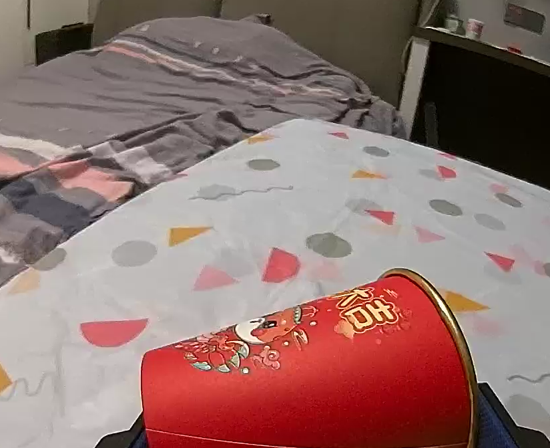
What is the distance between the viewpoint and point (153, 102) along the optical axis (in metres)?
1.064

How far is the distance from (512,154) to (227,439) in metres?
1.501

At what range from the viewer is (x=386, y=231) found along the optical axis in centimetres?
30.2

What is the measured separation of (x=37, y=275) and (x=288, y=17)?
5.183 ft

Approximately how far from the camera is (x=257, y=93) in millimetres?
1196

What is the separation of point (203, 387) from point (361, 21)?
1.583 meters

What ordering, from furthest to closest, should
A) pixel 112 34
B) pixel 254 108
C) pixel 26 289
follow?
pixel 112 34
pixel 254 108
pixel 26 289

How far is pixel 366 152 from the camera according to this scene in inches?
17.84

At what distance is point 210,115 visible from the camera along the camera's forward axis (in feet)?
2.749

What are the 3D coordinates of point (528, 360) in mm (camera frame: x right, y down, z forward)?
(145, 74, 191)

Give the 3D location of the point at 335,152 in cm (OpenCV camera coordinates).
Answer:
(6.5, -8.0, 44.5)

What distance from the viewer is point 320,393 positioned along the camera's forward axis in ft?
0.289

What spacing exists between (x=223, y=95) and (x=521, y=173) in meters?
1.046

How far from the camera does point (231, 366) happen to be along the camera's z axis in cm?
9.5

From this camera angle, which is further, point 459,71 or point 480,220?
point 459,71

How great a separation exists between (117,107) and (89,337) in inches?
38.04

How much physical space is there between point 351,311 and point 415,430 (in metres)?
0.036

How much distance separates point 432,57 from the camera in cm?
118.7

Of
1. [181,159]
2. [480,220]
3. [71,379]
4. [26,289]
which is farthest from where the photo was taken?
[181,159]

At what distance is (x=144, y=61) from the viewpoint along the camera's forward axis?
1.436 metres

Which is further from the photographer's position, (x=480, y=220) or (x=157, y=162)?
(x=157, y=162)

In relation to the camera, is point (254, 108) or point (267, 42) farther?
point (267, 42)

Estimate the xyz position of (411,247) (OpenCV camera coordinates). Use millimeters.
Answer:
(99, 15, 285)
